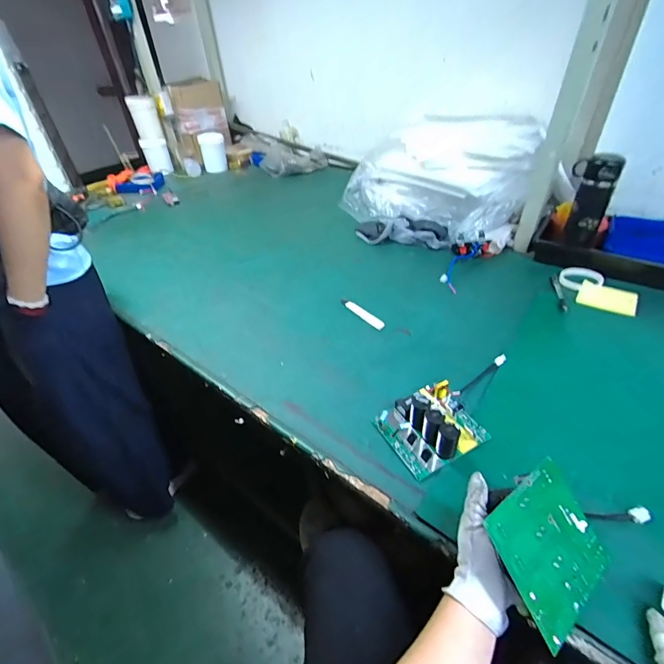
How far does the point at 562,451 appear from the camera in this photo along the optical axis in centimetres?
93.4

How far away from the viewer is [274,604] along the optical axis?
1.020 metres

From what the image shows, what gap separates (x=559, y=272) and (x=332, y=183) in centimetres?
107.6

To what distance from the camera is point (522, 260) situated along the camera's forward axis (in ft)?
3.252

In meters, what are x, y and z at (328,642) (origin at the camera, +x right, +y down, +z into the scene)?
(-0.004, 0.381, 0.451)

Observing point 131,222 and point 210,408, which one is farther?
point 131,222

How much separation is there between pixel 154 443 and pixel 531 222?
1212 millimetres

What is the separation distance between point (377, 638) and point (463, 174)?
1.174 meters

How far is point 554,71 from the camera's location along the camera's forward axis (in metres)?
0.817

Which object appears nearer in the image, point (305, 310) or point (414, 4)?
point (305, 310)

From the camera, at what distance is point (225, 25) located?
1769 mm

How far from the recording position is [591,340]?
806 mm

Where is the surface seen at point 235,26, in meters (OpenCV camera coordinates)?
(-0.453, -1.438, 1.730)

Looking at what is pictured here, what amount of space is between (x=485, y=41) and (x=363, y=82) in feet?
2.026

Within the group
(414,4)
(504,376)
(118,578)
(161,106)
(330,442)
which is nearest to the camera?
(330,442)

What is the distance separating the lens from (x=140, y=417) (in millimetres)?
1016

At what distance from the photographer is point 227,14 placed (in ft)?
5.664

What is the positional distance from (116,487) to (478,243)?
1.243 metres

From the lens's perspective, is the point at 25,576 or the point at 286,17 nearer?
the point at 25,576

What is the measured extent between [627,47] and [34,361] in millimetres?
1471

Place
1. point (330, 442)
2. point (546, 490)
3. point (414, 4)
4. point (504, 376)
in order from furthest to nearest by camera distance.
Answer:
1. point (414, 4)
2. point (504, 376)
3. point (330, 442)
4. point (546, 490)

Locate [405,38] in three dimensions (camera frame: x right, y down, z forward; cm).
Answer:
(27.1, -108.1, 135.3)

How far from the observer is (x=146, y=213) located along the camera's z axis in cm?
145.8
